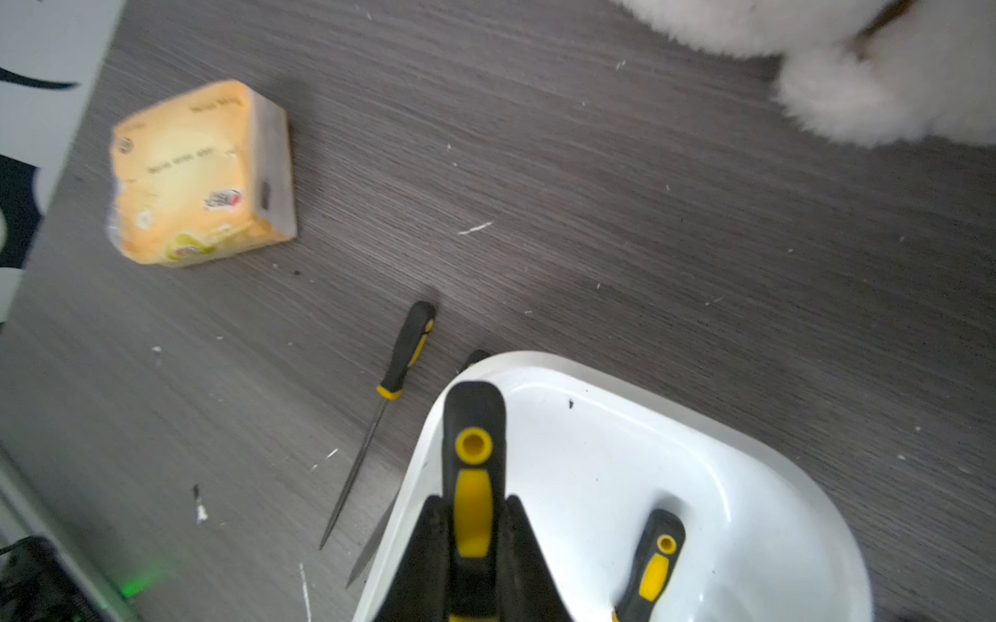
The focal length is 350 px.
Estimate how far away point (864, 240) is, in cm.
16.9
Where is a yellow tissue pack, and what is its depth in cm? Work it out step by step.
Position in the image: (198, 152)
Endpoints: (117, 181), (291, 165)
Span in the image = √((291 - 117)² + (181 - 165)²) = 175 px
Physical span ≈ 12.7 cm
Depth = focal length × physical span / span in the image = 350 × 12.7 / 175 = 25.4 cm
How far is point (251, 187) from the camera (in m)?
0.232
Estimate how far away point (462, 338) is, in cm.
22.4
